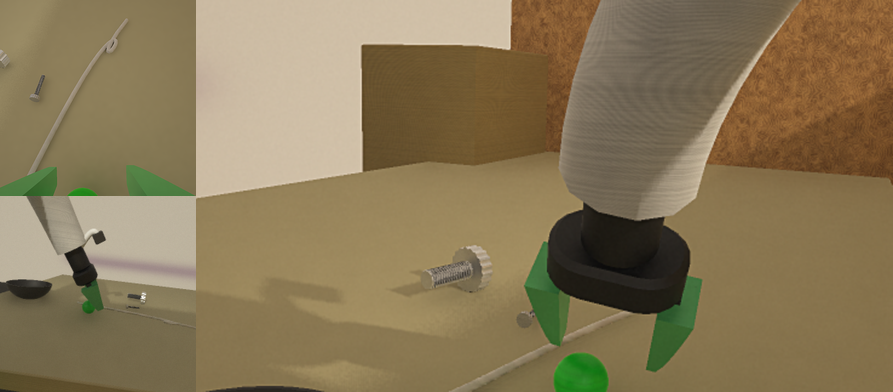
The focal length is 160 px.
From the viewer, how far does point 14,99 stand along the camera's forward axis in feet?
0.824

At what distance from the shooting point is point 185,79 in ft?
0.713

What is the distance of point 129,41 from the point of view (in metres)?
0.273

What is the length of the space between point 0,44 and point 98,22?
0.204 meters

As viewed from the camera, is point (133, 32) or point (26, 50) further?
point (26, 50)

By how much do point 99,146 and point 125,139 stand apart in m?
0.032

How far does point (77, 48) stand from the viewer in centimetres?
28.7

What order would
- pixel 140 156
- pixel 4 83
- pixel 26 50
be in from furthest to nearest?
pixel 26 50 > pixel 4 83 > pixel 140 156

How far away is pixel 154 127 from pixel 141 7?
0.813 feet

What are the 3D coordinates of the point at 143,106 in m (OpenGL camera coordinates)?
(0.057, -0.011, -0.207)

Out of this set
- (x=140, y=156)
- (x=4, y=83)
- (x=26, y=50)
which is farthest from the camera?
(x=26, y=50)

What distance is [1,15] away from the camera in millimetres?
399

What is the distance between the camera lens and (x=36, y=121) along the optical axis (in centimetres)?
22.3

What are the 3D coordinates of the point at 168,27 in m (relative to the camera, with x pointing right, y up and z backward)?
(0.120, 0.120, -0.275)

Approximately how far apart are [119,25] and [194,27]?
125mm

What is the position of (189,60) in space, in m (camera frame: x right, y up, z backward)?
(0.130, 0.055, -0.233)

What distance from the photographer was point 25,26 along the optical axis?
1.163 feet

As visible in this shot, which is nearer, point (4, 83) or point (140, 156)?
point (140, 156)

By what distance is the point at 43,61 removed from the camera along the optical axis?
0.935ft

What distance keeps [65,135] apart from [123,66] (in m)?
0.133

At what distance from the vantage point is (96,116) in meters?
0.211

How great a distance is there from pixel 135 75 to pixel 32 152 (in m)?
0.172
